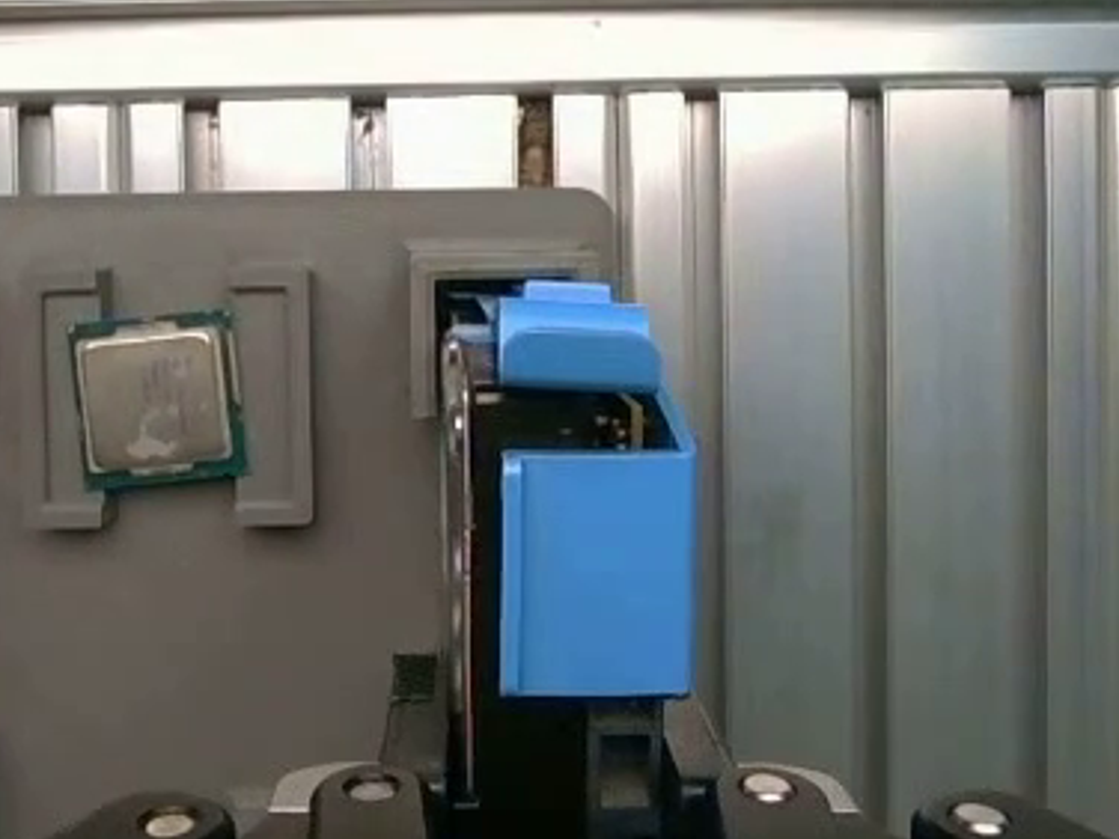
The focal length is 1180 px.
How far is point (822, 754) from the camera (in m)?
0.287
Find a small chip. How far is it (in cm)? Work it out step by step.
Pixel: (162, 418)
Endpoints: (149, 320), (165, 477)
Size in the image = sqrt((165 - 149)^2 + (477 - 320)^2) = 158 px
Real size: about 3.5 cm
Depth = focal length * real size / size in the image = 1180 * 3.5 / 158 = 26.1 cm
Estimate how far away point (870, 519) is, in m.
0.286
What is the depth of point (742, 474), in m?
0.285
